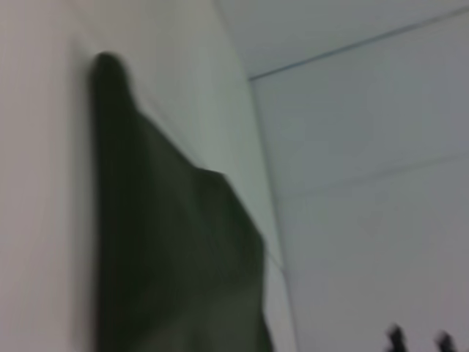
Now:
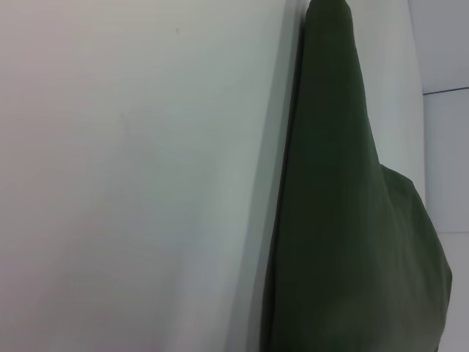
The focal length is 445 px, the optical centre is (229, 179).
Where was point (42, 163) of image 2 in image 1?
out of view
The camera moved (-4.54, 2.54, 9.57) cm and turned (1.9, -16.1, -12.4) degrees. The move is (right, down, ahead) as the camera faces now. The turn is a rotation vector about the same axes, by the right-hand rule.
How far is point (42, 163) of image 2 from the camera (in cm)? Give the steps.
Match in image 1: out of view, so can't triangulate
Estimated depth ≈ 10.1 cm
